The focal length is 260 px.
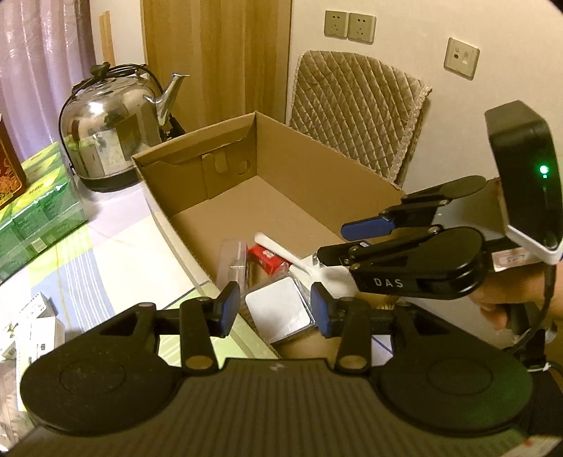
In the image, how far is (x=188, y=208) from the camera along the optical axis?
16.26 inches

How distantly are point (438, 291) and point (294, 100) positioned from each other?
793mm

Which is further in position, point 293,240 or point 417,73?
point 417,73

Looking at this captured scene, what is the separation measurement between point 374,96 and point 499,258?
0.631 metres

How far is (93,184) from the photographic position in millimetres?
423

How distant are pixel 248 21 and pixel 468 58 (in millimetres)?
600

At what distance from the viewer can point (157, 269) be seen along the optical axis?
1.084 ft

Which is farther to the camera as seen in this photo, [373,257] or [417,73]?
[417,73]

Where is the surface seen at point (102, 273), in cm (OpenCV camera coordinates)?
(-25.1, 7.3, 31.5)

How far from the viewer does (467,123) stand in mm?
496

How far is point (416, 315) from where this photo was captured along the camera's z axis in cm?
8.2

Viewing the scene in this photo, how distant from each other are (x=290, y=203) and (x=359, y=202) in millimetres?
139

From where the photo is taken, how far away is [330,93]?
2.271 ft

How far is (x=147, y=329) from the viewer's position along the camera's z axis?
0.237 feet

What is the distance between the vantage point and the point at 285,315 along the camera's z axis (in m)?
0.243

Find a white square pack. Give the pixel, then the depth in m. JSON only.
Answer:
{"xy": [279, 312], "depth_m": 0.245}

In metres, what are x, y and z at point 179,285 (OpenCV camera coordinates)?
(-0.125, 0.080, 0.315)

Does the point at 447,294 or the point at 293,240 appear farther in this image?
the point at 293,240
